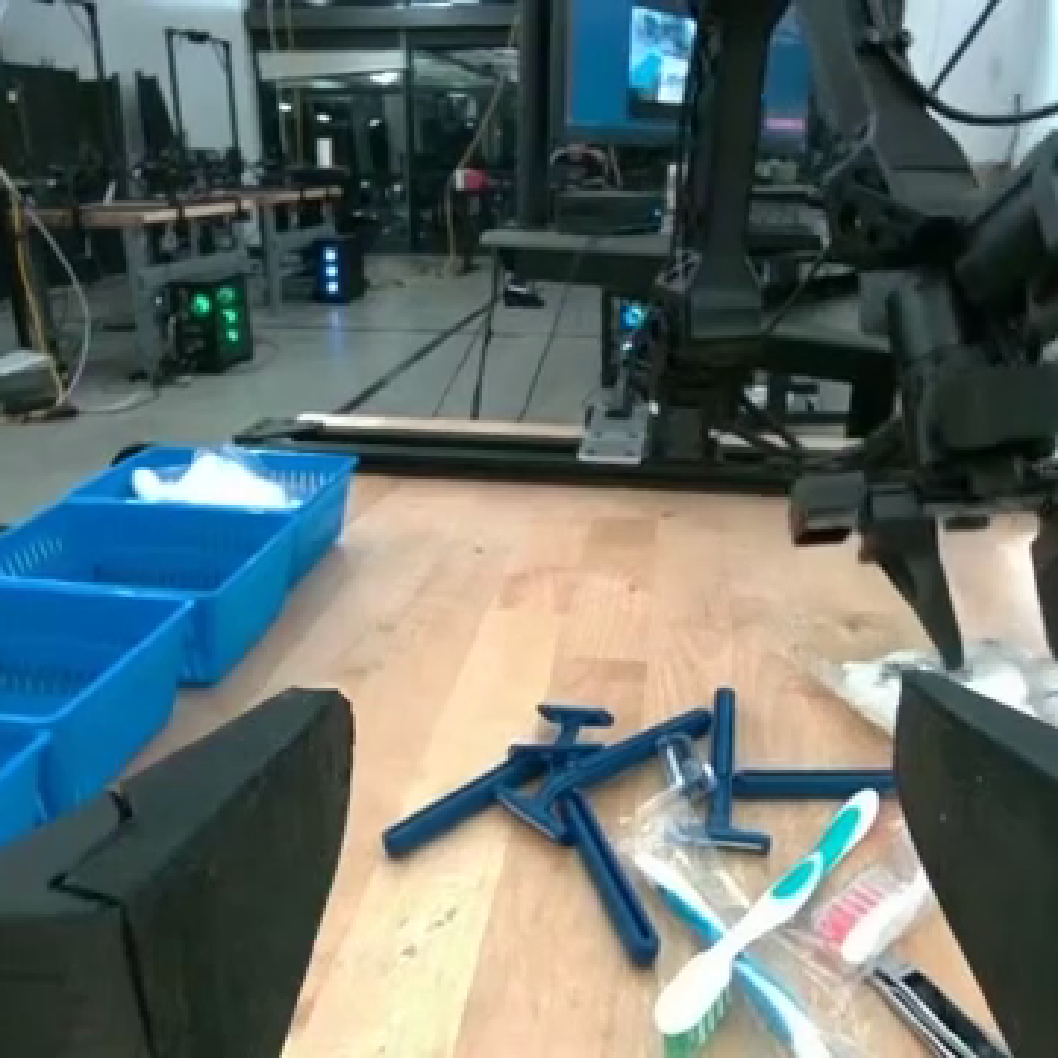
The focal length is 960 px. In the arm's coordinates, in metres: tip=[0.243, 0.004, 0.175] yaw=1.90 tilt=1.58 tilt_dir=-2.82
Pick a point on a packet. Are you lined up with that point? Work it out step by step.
Packet: pixel (1021, 683)
Where the gripper would land if it went straight down: below the picture
Gap right in the picture ≈ 0.233 m
Gap up in the picture ≈ 0.324 m
Picture right, in the arm's axes = (cos(yaw), sin(yaw)) = (cos(1.90), sin(1.90)) = (-0.323, 0.946)
Picture up, in the arm's axes = (-sin(yaw), cos(yaw)) = (-0.946, -0.323)
Move = gap right · picture right + gap up · picture up = 0.233 · (-0.323, 0.946) + 0.324 · (-0.946, -0.323) = (-0.382, 0.116) m
New position = tip + move = (0.243, 0.004) + (-0.382, 0.116) = (-0.139, 0.120) m
Distance to move = √((-0.382)² + 0.116²) = 0.399 m
Lined up (within 0.02 m)? 0.399 ≥ 0.02, so no
